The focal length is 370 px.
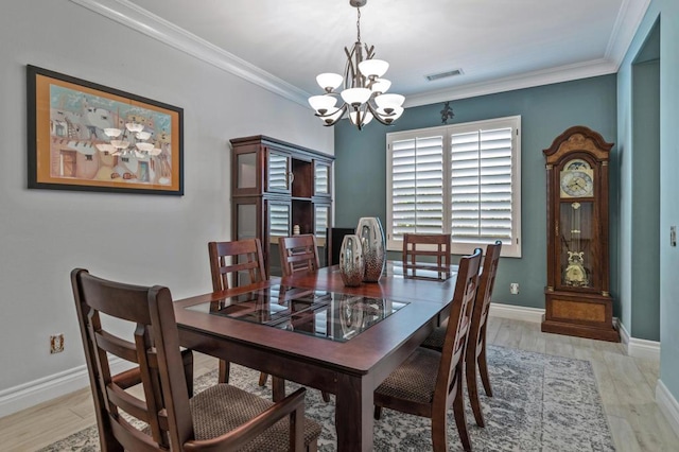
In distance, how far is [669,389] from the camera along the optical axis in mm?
2146

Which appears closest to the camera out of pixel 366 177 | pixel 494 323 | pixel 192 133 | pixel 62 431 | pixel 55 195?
pixel 62 431

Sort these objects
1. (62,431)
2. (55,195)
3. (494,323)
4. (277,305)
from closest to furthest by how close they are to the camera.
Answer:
(277,305) < (62,431) < (55,195) < (494,323)

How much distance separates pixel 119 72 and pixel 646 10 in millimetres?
3882

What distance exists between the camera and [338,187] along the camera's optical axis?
5.39m

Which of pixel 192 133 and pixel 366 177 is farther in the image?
pixel 366 177

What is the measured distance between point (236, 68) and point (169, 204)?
156 centimetres

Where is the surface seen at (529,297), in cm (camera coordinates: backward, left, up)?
(-412, -213, -80)

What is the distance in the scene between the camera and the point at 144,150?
2.92m

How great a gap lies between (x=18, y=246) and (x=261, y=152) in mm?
1955

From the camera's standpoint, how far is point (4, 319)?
2.20 m

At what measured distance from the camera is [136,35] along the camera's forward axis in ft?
9.38

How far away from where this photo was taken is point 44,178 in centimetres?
233

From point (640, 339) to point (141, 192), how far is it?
4287 mm

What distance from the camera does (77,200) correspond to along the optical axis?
2.52m

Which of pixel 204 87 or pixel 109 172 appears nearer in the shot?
pixel 109 172

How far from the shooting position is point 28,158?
227 centimetres

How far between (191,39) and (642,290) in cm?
443

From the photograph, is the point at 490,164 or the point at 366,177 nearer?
the point at 490,164

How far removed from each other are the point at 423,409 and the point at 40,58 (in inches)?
118

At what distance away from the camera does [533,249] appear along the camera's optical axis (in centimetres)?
410

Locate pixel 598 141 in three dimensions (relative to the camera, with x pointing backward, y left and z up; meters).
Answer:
(-3.52, -2.48, 0.81)

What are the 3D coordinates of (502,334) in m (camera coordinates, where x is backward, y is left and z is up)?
(-3.66, -1.62, -1.08)
